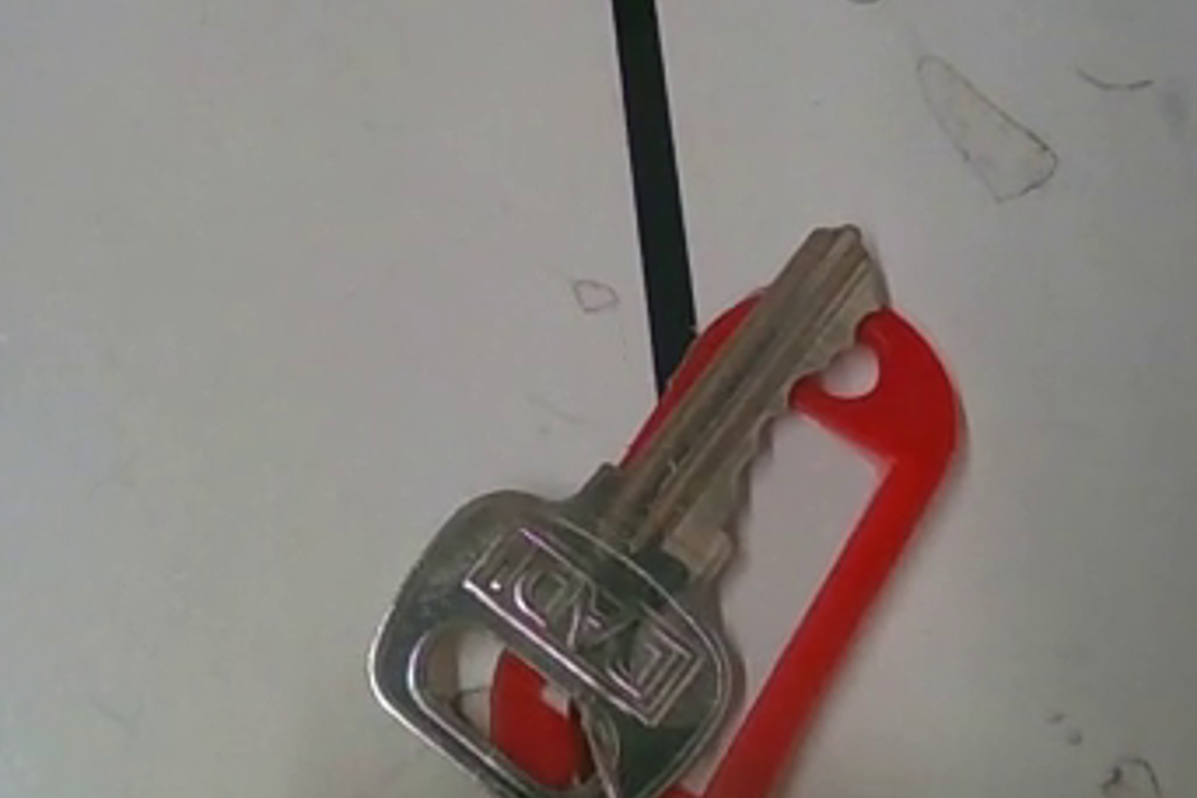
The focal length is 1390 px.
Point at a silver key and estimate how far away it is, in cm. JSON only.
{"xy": [593, 582], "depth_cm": 10.4}
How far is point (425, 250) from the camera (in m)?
0.118
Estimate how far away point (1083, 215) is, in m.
0.119
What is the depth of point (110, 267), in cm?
11.8
